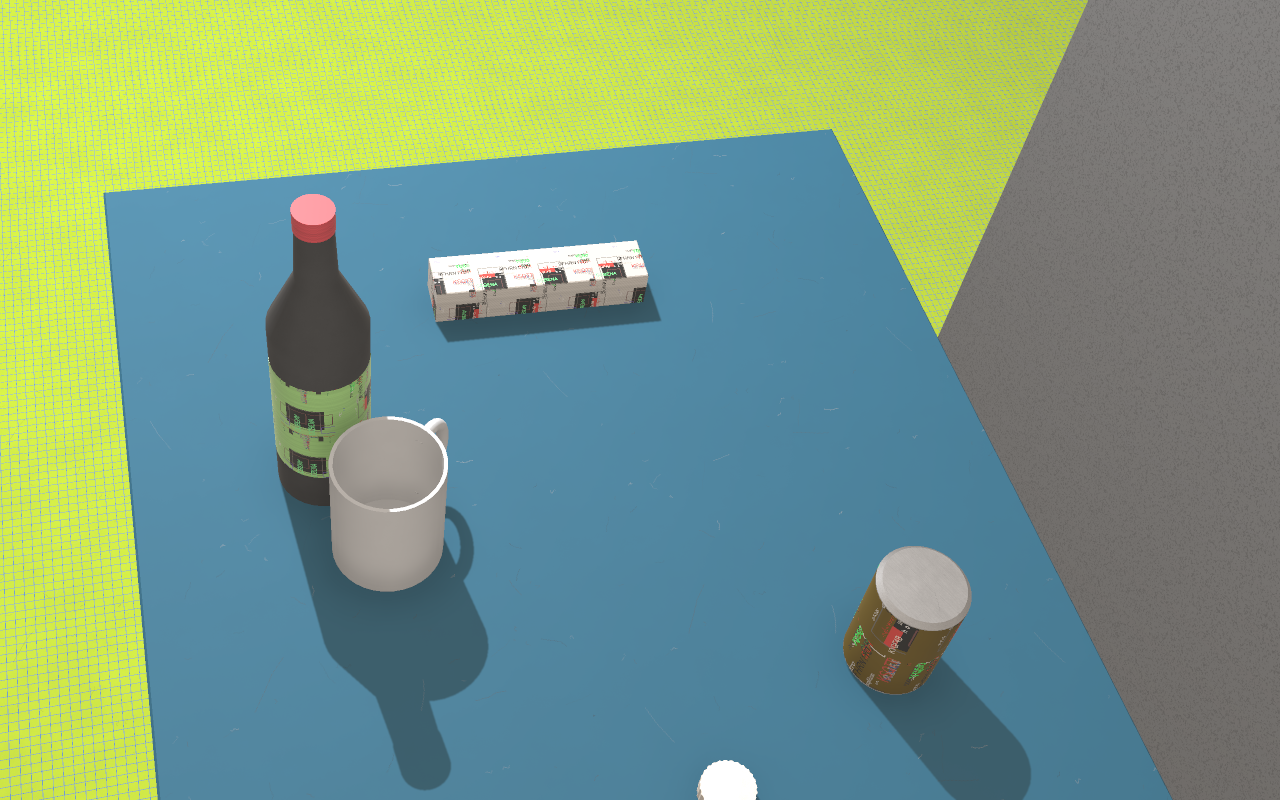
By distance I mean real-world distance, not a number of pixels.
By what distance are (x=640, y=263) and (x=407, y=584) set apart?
1.278 feet

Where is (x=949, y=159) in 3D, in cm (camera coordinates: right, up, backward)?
(52.6, 40.9, -253.8)

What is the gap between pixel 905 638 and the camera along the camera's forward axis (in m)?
1.115

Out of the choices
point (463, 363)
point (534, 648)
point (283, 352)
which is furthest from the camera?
point (463, 363)

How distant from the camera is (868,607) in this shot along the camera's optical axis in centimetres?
113.6

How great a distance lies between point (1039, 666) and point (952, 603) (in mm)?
156

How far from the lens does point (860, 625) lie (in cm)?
115.5

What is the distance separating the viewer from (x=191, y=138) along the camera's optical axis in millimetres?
2321

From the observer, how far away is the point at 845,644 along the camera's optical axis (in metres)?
1.193

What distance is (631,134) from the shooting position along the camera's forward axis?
2467 mm

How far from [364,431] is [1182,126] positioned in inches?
33.53

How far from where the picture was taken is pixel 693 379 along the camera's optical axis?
1.359m

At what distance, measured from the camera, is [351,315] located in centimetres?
107.8

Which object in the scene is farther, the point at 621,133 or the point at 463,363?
the point at 621,133

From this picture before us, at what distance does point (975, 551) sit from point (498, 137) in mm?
1366

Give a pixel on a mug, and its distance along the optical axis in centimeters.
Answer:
[389, 480], 120.8 centimeters

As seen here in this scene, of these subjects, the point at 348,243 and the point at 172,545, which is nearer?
the point at 172,545

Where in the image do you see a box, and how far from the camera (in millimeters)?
[536, 280], 1357 millimeters

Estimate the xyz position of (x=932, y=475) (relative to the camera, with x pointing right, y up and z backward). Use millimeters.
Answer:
(260, -67, -1328)
